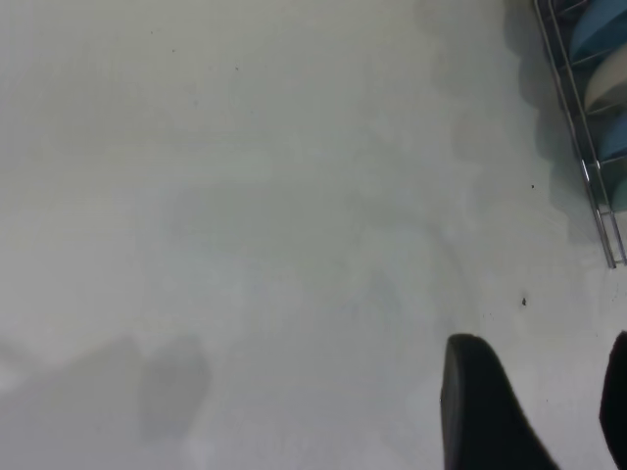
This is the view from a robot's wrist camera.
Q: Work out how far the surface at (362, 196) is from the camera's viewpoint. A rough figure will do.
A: 12 in
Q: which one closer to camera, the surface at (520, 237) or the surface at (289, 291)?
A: The surface at (289, 291)
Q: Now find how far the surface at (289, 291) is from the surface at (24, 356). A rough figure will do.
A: 4 in
